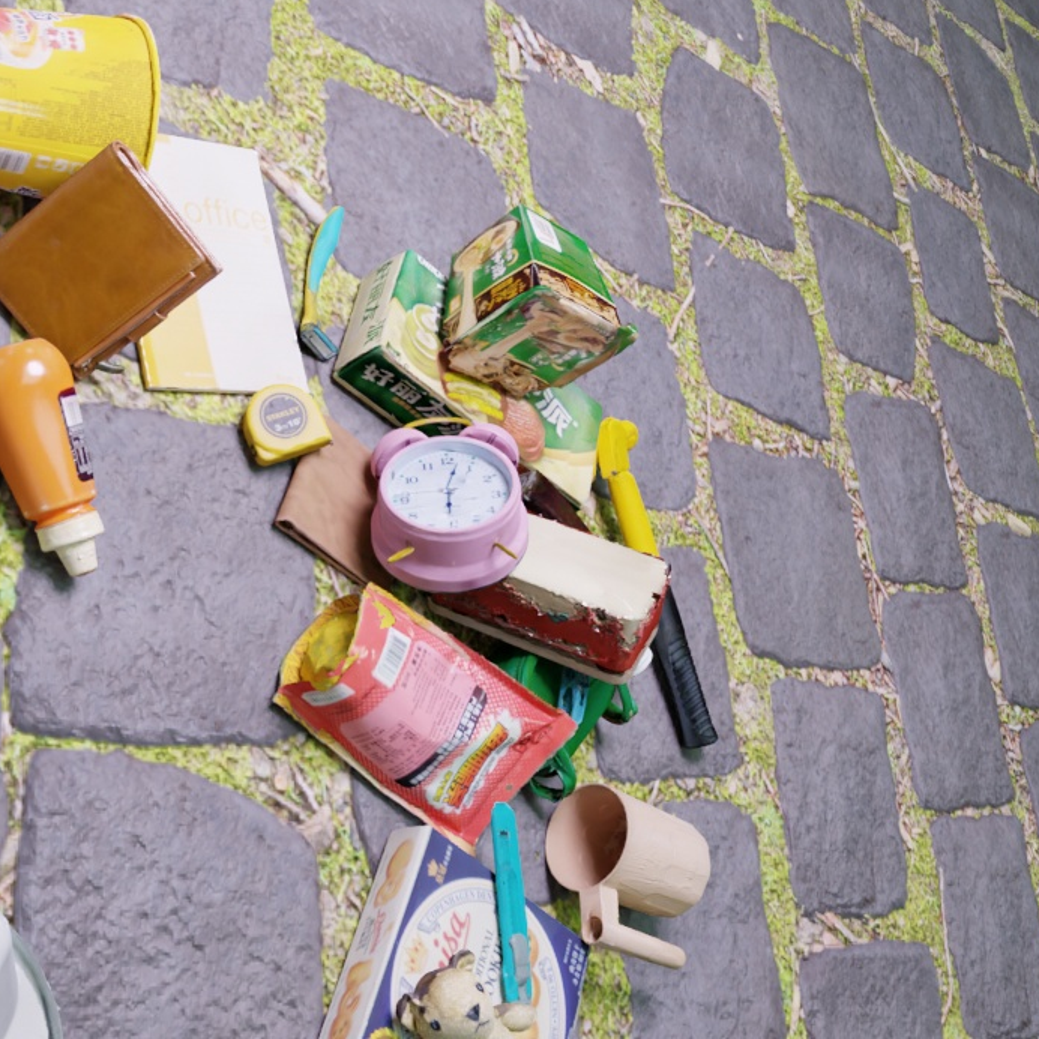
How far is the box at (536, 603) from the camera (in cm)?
103.8
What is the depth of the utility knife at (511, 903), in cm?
96.6
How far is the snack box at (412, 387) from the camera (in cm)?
113.4
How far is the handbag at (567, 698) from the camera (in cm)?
108.6
